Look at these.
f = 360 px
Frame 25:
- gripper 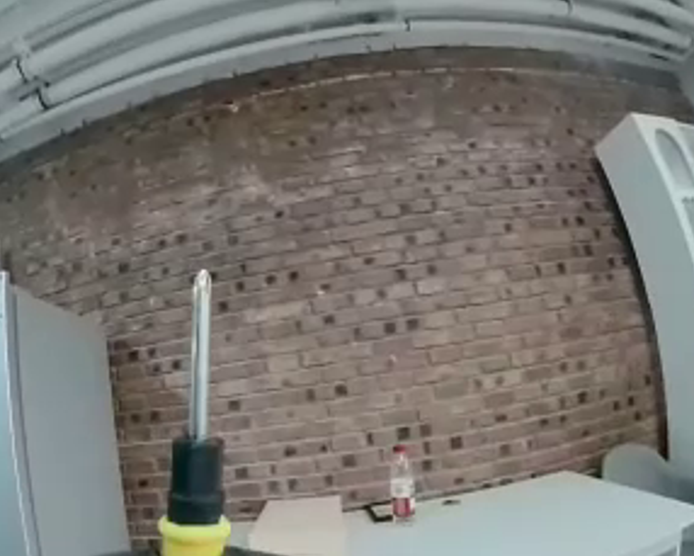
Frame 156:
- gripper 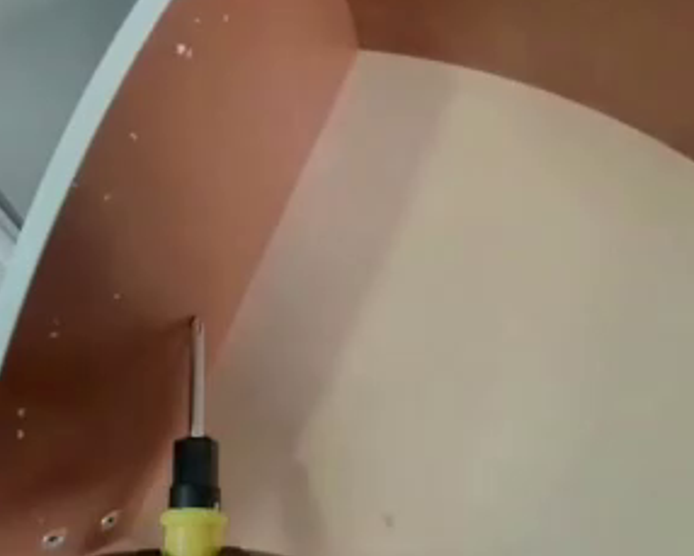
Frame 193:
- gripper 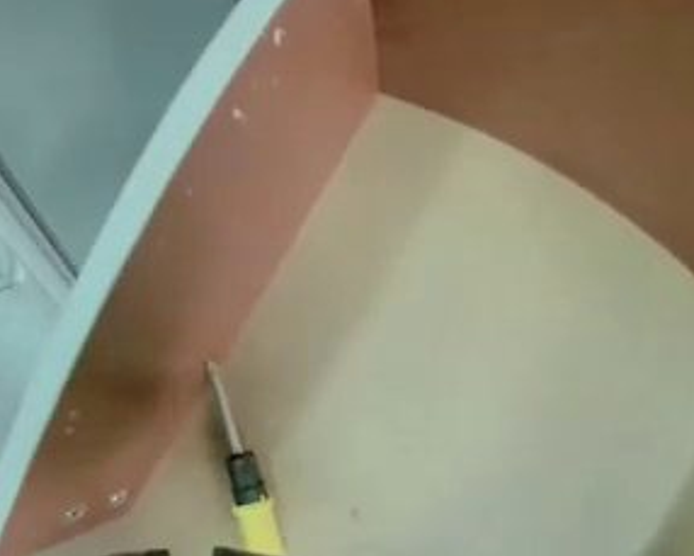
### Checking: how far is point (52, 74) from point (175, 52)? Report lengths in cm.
Roughly 24 centimeters.

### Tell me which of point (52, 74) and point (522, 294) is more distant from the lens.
Point (52, 74).

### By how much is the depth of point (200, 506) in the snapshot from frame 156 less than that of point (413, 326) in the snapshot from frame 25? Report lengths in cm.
130 centimeters.

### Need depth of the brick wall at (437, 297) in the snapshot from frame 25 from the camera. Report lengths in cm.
Roughly 144 centimeters.

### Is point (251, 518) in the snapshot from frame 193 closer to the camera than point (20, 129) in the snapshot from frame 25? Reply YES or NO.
YES.

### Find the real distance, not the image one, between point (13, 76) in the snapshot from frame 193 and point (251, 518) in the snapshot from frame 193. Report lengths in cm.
Roughly 51 centimeters.

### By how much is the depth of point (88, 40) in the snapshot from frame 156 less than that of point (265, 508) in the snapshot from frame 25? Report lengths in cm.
62 centimeters.

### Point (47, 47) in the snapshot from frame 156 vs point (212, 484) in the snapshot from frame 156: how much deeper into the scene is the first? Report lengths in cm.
Roughly 25 centimeters.

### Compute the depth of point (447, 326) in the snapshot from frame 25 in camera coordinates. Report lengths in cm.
Roughly 141 centimeters.

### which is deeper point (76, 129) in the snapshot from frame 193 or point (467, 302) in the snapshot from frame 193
Point (76, 129) in the snapshot from frame 193.

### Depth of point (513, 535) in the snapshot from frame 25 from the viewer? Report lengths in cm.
Roughly 85 centimeters.

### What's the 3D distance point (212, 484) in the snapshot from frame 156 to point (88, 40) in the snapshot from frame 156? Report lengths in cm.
Roughly 58 centimeters.

